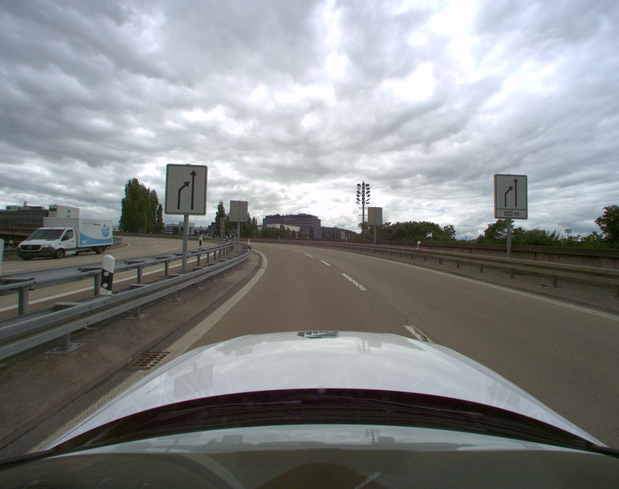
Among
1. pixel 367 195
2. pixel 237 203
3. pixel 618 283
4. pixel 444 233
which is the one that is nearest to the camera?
pixel 618 283

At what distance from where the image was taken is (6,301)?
5423mm

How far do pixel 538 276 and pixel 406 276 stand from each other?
3918mm

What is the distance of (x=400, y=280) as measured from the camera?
27.2 ft

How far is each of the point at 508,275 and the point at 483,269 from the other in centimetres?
160

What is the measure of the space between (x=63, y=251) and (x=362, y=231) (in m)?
39.0

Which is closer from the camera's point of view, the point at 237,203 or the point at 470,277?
the point at 470,277

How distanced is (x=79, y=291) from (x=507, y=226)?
6154 centimetres

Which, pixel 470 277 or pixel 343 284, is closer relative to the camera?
pixel 343 284

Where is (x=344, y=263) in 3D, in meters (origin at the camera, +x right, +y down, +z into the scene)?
(1.93, 1.02, 13.85)

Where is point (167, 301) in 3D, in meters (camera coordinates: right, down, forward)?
(-3.25, 1.28, 5.90)

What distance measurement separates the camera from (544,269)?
21.6ft

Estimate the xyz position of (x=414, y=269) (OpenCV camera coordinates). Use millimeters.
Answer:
(4448, 1036, 10635)

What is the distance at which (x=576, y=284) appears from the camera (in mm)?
6589

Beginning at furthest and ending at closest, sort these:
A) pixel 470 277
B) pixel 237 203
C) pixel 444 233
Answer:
pixel 444 233 → pixel 237 203 → pixel 470 277

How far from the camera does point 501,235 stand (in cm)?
4508

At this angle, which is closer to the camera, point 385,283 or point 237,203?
point 385,283

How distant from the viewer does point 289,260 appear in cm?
1667

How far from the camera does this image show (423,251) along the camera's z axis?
12.9 meters

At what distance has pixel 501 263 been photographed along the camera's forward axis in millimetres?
7987

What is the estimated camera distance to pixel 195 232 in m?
59.6

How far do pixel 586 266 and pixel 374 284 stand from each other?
4.83 meters

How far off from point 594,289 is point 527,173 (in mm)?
4807
